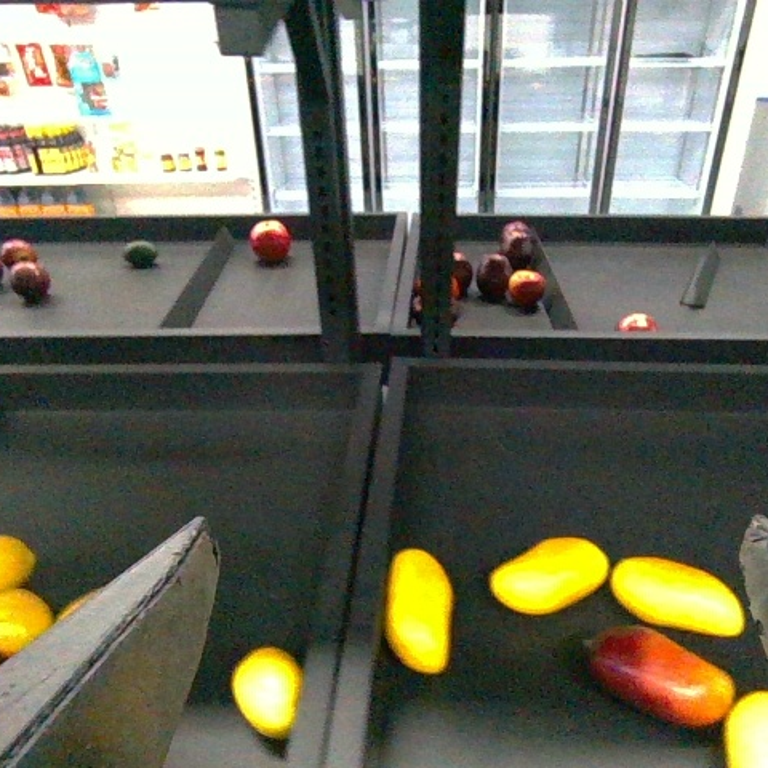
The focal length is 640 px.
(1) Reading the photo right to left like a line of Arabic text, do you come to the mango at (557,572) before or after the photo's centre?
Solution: Before.
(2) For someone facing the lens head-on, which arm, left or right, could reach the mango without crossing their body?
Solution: Left.
